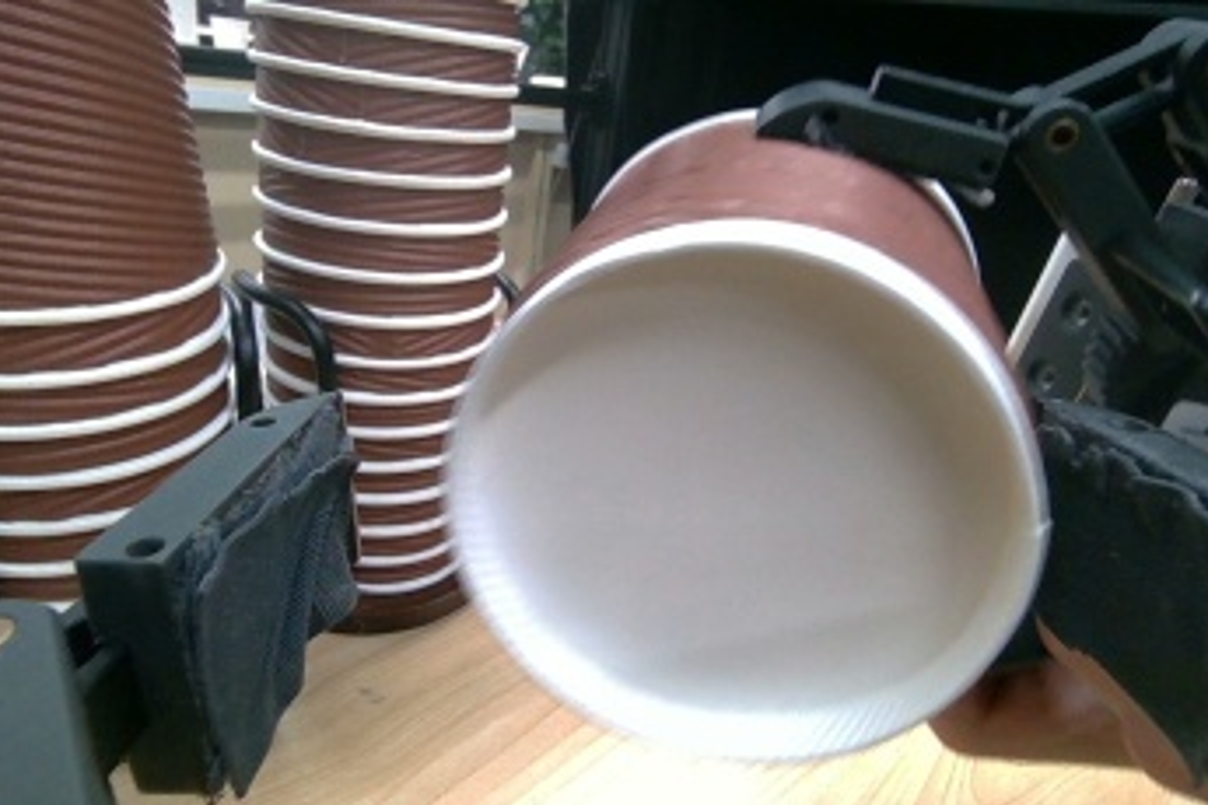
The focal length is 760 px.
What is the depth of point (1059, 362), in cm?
19.2
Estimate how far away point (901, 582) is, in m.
0.073
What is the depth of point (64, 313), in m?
0.175
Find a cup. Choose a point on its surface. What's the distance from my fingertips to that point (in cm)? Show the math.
Where the fingertips would meet: at (671, 463), depth ≈ 11.2 cm
Cup: at (747, 488), depth ≈ 7.2 cm
Forward = object depth − fingertip depth = 7.2 − 11.2 = -4.0 cm
Right of the fingertips ≈ 0.3 cm
Down from the fingertips ≈ 0.0 cm
Total distance = √(forward² + right² + down²) = √((-4.0)² + 0.3² + 0.0²) = 4.0 cm
